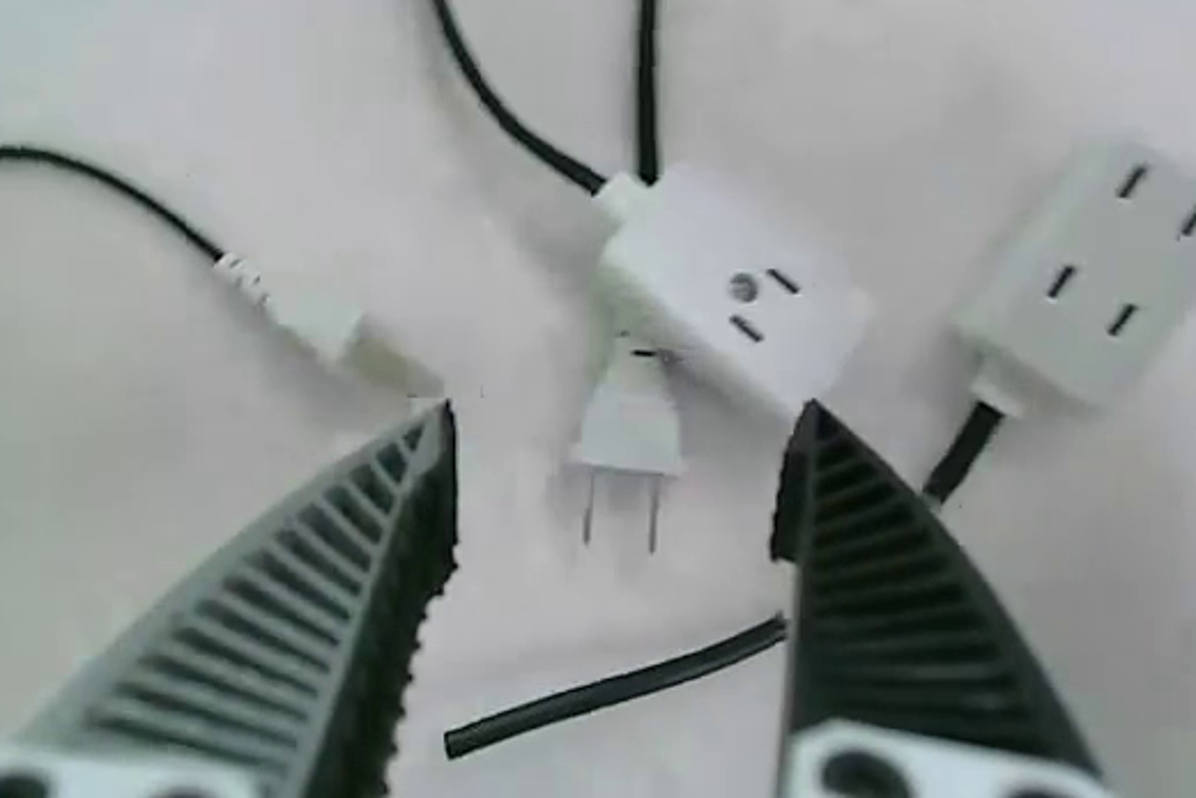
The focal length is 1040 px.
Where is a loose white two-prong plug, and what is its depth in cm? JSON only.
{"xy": [624, 431], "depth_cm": 20.4}
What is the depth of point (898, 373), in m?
0.207
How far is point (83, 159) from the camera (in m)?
0.236
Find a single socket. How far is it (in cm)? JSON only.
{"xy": [744, 288], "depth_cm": 19.4}
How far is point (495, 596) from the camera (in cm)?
21.3
